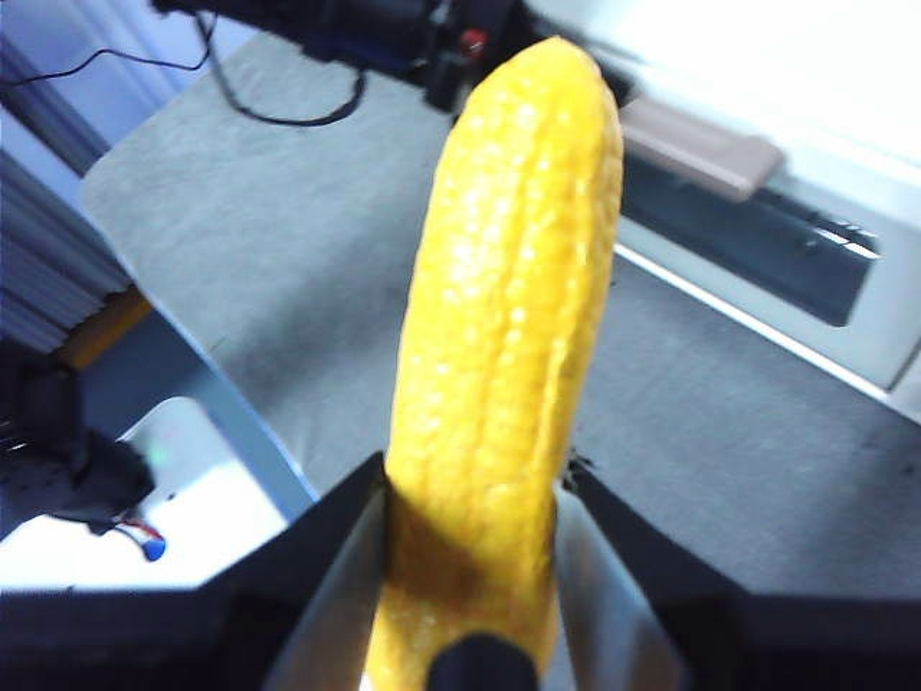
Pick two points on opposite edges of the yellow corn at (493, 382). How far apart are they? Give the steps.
True span ≈ 10.0 cm
Edge pixels: (453, 645), (546, 39)
Apparent span = √((546 − 453)² + (645 − 39)²) = 613 px
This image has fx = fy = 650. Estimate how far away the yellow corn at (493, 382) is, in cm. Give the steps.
Depth = focal length × true span / apparent span = 650 × 10.0 / 613 = 10.6 cm
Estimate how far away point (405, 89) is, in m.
0.64
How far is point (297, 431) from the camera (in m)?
0.49
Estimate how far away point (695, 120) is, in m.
0.29
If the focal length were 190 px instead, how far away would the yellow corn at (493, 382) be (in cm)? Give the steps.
Depth = focal length × true span / apparent span = 190 × 10.0 / 613 = 3.1 cm
